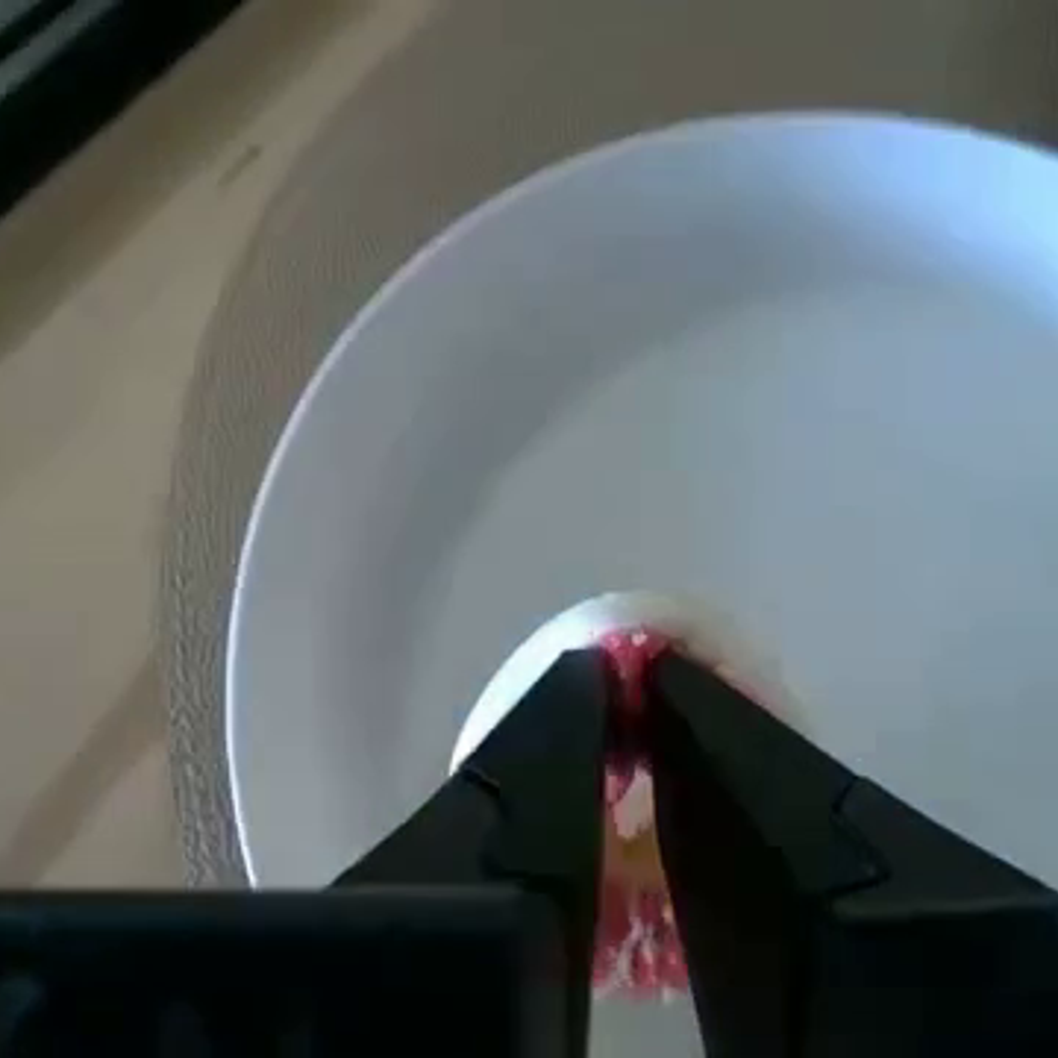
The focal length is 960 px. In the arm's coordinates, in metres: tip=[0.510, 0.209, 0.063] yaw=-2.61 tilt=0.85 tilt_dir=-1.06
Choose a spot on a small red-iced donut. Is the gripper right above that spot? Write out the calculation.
Small red-iced donut: pixel (630, 645)
Going straight down, the gripper lands at: (610, 802)
Offset right in the picture ~ -0.001 m
Offset up in the picture ~ 0.006 m
Picture right, in the arm's axes = (cos(yaw), sin(yaw)) = (cos(-2.61), sin(-2.61)) = (-0.862, -0.507)
Picture up, in the arm's axes = (-sin(yaw), cos(yaw)) = (0.507, -0.862)
Move = offset right * picture right + offset up * picture up = -0.001 * (-0.862, -0.507) + 0.006 * (0.507, -0.862) = (0.004, -0.005) m
New position = tip + move = (0.510, 0.209) + (0.004, -0.005) = (0.514, 0.204) m
Length of the move = sqrt(0.004**2 + (-0.005)**2) = 0.006 m
Lined up (within 0.02 m)? 0.006 < 0.02, so yes
